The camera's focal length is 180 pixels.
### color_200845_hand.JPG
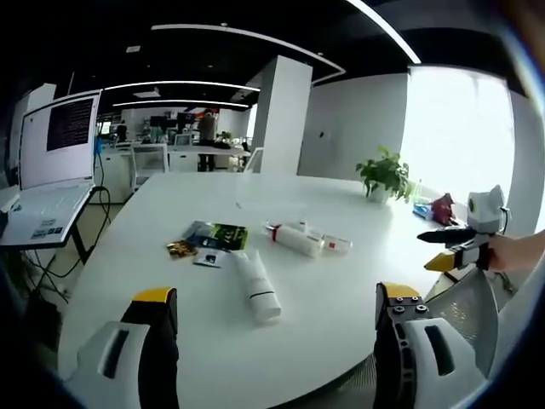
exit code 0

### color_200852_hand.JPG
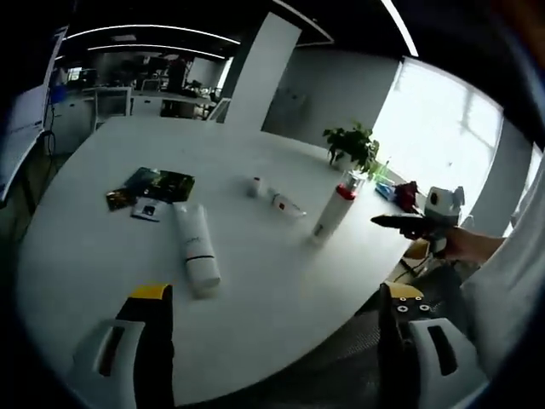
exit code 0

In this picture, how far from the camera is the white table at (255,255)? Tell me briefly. That's 291 millimetres.
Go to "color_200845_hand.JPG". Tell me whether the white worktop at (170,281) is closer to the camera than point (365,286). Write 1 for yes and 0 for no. 1
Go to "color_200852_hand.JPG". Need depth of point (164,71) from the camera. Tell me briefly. Approximately 2809 millimetres.
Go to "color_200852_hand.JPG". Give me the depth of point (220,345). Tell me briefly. Somewhere near 151 millimetres.
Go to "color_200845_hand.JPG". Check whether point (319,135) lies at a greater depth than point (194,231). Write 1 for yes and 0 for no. 1
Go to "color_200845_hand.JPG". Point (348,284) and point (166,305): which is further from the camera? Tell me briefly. Farther: point (348,284)
